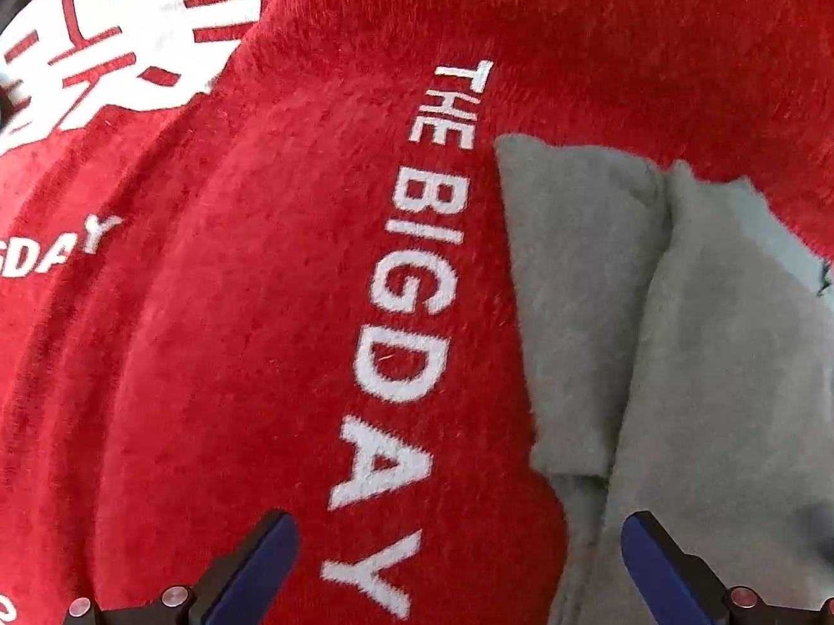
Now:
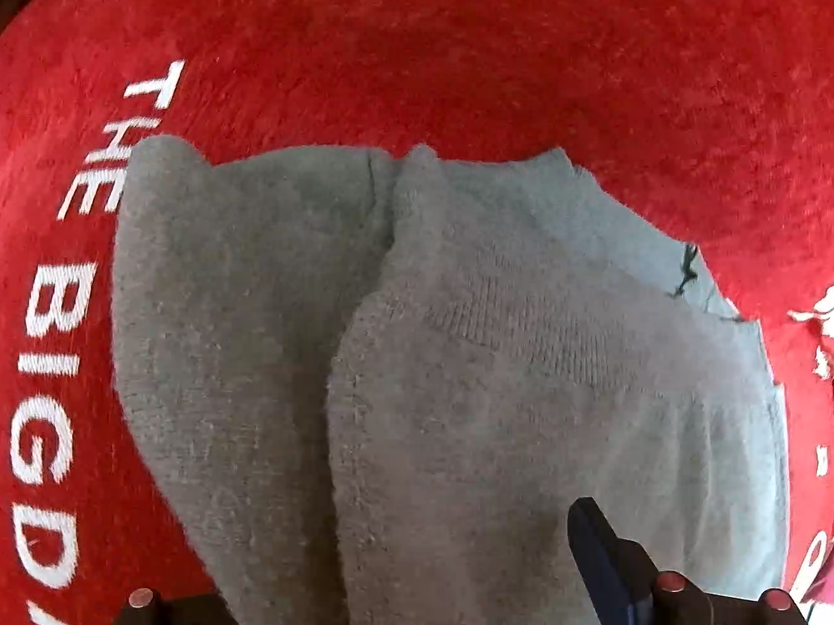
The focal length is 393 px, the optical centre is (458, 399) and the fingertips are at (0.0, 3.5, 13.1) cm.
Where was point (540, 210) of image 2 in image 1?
[739, 218]
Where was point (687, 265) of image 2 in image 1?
[824, 276]
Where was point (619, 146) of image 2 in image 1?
[780, 178]
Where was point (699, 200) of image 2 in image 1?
[832, 223]
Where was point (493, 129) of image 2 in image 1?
[706, 156]
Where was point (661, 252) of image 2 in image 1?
[808, 262]
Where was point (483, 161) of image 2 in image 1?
[702, 178]
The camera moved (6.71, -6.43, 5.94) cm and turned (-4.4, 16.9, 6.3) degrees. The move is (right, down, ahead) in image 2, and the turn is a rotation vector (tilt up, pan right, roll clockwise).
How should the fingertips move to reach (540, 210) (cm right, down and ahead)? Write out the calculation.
Same point in image 1: (739, 218)
Lens distortion: too large to triangulate
Depth by eye ≈ 15.6 cm
Right of the camera ≈ 3.6 cm
Down from the camera ≈ -8.3 cm
From the fingertips = (right, down, depth) − fingertips = (3.6, -8.3, 15.6) − (0.0, 3.5, 13.1) = (3.6, -11.8, 2.5) cm
Would closing now pinch that exact spot? no
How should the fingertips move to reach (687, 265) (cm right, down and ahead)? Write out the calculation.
Same point in image 1: (824, 276)
Lens distortion: too large to triangulate
Depth by eye ≈ 21.7 cm
Right of the camera ≈ 15.1 cm
Down from the camera ≈ -8.9 cm
From the fingertips = (right, down, depth) − fingertips = (15.1, -8.9, 21.7) − (0.0, 3.5, 13.1) = (15.1, -12.4, 8.6) cm
Would closing now pinch that exact spot? no
